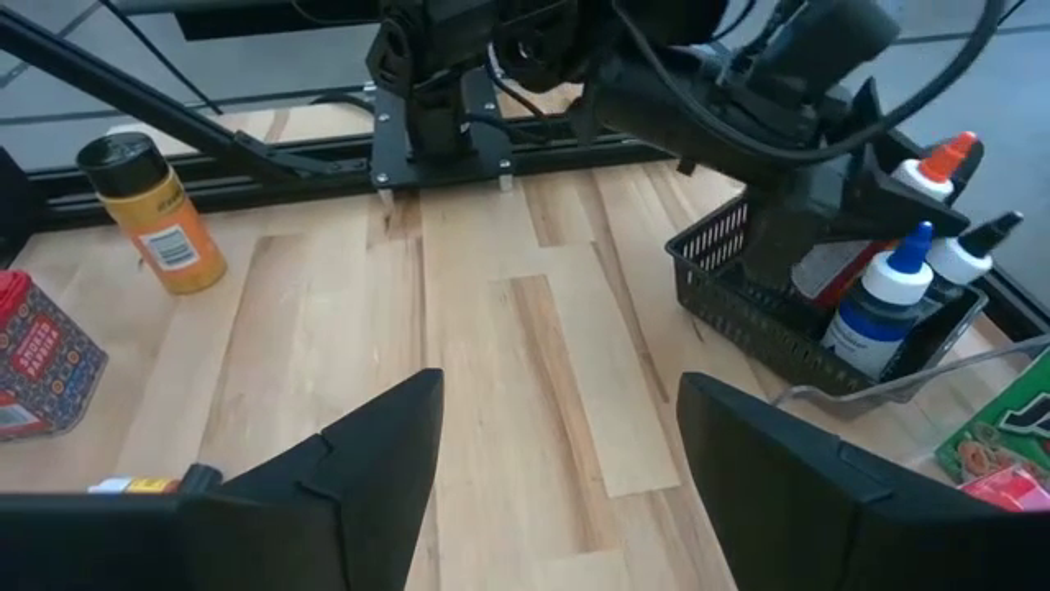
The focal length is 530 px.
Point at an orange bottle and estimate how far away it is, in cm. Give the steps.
Position in the image: (122, 163)
Endpoints: (123, 231), (182, 192)
Apparent size = √((182 - 123)² + (231 - 192)²) = 71 px
Physical size ≈ 4.6 cm
Depth = focal length · physical size / apparent size = 530 · 4.6 / 71 = 34.3 cm
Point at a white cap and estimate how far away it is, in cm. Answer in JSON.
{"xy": [898, 288], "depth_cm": 25.9}
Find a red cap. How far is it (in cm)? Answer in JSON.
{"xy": [939, 166], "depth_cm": 27.4}
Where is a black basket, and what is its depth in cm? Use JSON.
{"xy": [766, 319], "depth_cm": 30.8}
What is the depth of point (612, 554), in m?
0.268
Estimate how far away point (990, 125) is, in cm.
212.7
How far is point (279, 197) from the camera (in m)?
0.469
